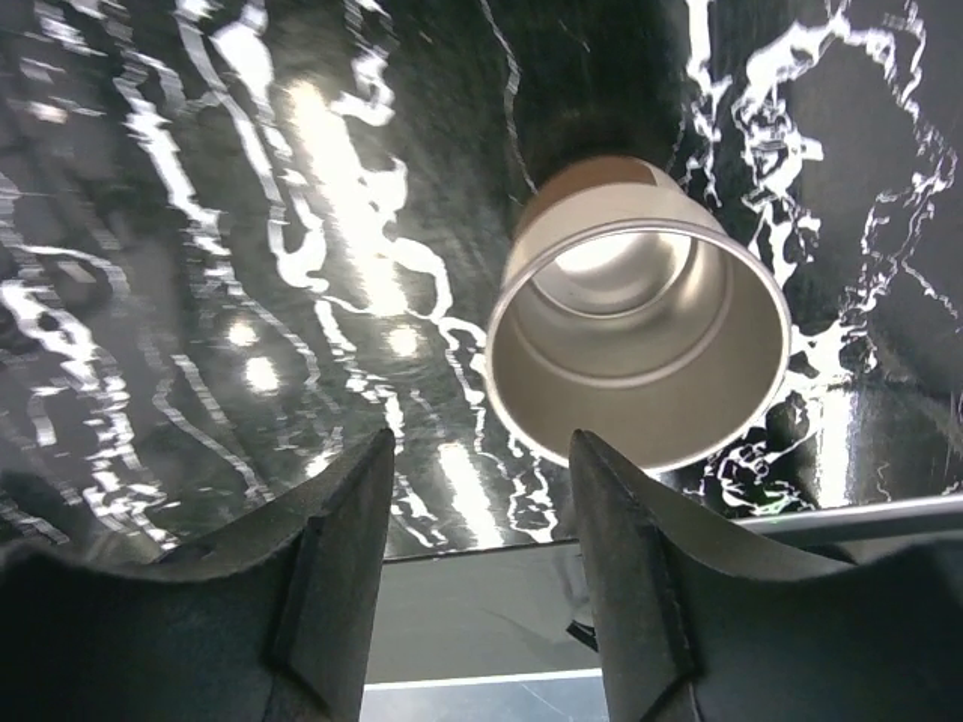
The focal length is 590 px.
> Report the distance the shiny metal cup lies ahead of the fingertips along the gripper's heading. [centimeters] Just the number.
7.5
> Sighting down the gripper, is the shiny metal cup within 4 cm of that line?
no
